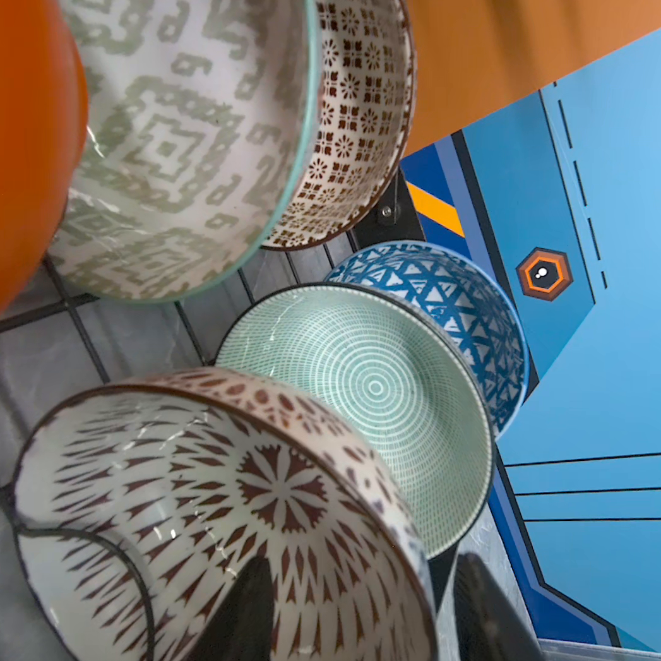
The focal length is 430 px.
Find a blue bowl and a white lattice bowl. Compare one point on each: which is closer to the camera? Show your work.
Blue bowl: pixel (410, 270), depth ≈ 21.3 cm
White lattice bowl: pixel (200, 43), depth ≈ 14.4 cm
Compare the depths: 14.4 < 21.3
Closer to the camera: white lattice bowl
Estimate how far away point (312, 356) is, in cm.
19.0
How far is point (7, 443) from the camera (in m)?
0.128
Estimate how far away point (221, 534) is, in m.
0.159
